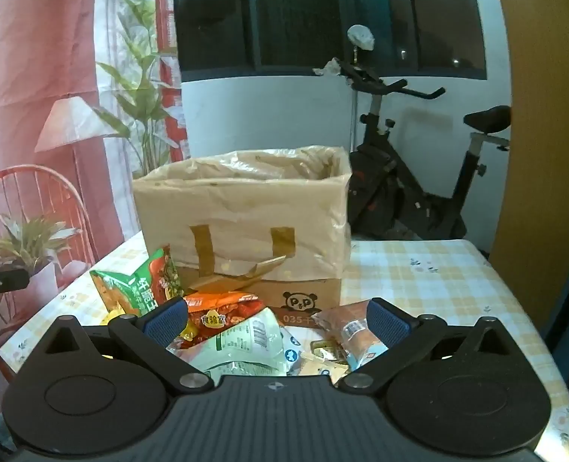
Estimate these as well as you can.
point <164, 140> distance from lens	0.85 m
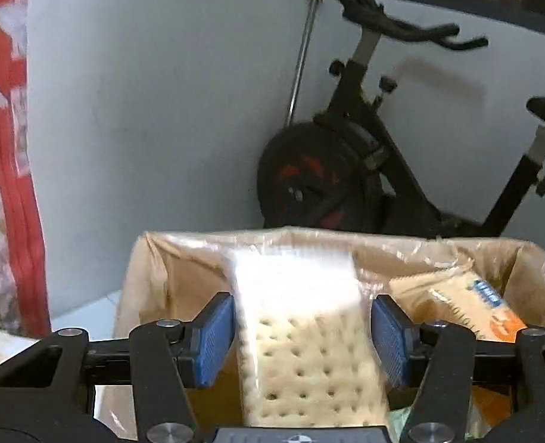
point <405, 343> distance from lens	0.11 m
